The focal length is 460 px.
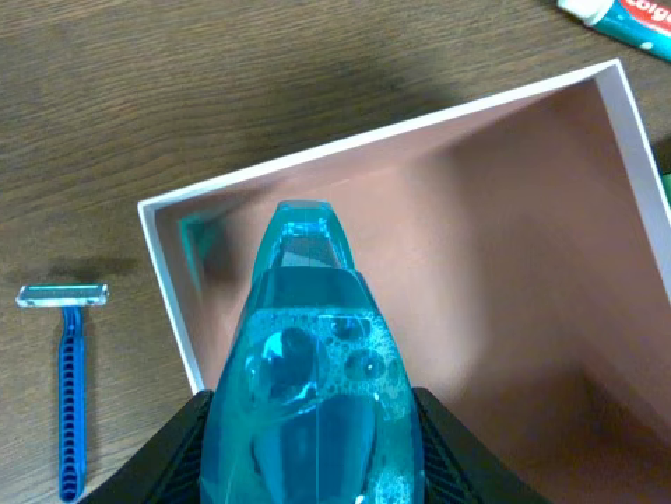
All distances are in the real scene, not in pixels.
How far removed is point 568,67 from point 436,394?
0.21m

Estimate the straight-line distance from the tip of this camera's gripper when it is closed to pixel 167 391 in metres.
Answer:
0.18

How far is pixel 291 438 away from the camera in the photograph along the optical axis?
0.218ft

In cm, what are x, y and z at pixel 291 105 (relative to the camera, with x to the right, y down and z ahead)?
(-2.6, -8.4, 26.0)

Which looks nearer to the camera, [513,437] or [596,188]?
[596,188]

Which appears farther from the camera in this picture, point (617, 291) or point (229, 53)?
point (229, 53)

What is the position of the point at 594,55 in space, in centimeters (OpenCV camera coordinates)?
(15.7, -11.9, 28.0)

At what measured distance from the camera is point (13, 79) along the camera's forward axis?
24.4 centimetres

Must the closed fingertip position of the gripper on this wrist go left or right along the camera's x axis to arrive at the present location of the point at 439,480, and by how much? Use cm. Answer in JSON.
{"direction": "right", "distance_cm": 2.1}

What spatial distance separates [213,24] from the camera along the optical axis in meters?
0.26

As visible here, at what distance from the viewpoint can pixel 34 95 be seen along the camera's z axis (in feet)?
0.81

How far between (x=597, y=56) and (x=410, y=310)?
7.57 inches

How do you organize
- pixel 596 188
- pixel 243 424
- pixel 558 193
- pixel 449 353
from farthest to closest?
pixel 449 353 → pixel 558 193 → pixel 596 188 → pixel 243 424

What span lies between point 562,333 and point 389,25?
0.21 meters

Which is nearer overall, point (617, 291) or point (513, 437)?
point (617, 291)

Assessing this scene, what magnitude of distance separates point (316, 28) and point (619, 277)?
207mm

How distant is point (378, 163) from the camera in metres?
0.24

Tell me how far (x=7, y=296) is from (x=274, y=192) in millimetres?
159

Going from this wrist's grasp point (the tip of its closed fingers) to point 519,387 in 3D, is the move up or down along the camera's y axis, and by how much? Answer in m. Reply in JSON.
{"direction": "down", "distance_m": 0.044}

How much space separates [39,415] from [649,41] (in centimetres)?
40.4

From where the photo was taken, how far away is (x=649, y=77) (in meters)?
0.28

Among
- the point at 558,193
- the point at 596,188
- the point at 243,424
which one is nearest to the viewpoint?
the point at 243,424

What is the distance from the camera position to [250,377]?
0.233 feet

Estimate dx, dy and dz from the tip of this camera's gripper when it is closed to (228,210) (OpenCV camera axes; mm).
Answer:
(-53, -56, 150)

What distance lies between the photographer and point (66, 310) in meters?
0.24

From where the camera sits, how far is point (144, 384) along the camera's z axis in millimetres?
245

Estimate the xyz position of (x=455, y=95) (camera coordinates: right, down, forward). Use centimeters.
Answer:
(7.0, -9.2, 27.0)
